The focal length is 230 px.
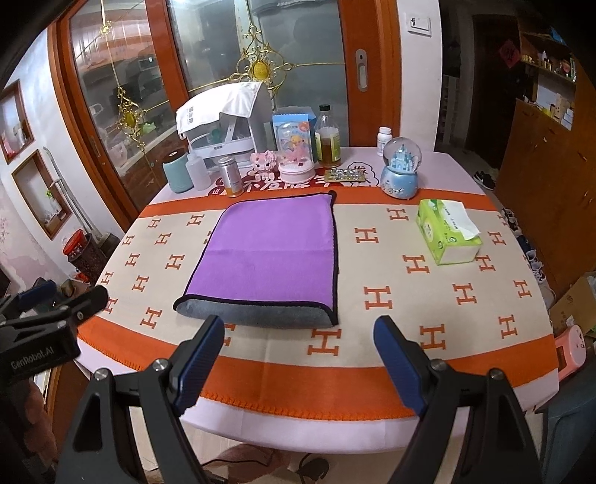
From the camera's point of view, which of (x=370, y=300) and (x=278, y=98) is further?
(x=278, y=98)

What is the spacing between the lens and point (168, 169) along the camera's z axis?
638 millimetres

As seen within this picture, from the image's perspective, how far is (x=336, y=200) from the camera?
552 millimetres

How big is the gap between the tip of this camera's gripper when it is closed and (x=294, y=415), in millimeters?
225

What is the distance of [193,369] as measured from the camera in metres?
0.084

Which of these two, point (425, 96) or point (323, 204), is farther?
point (425, 96)

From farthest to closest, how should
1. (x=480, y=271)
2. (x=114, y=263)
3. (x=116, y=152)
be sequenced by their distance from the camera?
(x=116, y=152) > (x=114, y=263) > (x=480, y=271)

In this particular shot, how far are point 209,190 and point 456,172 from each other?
2.748 feet

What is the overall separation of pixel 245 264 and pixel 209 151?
0.483 metres

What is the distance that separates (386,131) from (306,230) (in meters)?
0.475

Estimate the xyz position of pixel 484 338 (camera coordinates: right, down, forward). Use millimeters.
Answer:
(317, 141, 274)

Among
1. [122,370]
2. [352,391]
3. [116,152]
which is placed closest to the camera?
[352,391]

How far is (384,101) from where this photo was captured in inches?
24.78

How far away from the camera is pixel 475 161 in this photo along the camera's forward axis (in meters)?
2.201

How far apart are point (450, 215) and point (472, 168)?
270.0cm

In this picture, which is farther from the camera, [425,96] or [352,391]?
[425,96]

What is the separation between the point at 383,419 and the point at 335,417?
2.63 inches

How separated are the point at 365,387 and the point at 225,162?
1.943ft

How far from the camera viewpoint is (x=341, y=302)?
370mm

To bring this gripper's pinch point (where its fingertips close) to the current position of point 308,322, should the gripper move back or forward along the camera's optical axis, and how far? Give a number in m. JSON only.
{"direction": "forward", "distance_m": 0.206}

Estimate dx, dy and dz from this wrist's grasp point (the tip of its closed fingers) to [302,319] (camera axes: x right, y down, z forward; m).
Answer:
(0.004, 0.060, 0.207)

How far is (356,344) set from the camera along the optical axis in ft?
1.049

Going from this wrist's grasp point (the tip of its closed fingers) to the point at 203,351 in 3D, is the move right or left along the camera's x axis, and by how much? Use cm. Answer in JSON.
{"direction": "left", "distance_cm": 4.7}

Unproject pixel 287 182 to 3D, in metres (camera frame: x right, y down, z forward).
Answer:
(-0.034, -0.212, 0.638)

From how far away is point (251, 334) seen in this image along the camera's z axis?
0.351 meters

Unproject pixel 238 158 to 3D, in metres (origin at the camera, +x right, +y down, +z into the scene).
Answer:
(-0.210, -0.341, 0.722)

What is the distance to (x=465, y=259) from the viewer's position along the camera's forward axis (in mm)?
368
